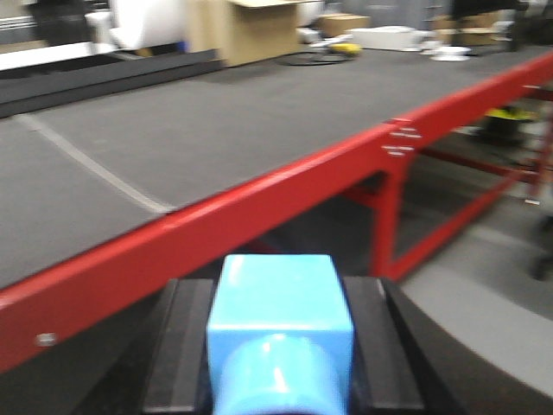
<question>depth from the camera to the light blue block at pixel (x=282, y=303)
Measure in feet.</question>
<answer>0.3 feet</answer>
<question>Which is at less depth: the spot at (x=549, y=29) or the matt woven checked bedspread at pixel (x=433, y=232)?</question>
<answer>not in view</answer>
